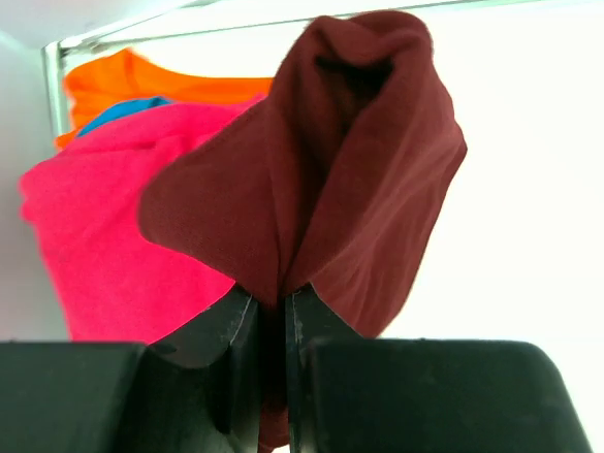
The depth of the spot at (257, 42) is thirty-eight centimetres.
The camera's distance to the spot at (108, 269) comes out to thirty-three centimetres.
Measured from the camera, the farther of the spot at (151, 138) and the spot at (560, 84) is the spot at (560, 84).
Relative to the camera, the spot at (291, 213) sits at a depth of eleven centimetres.
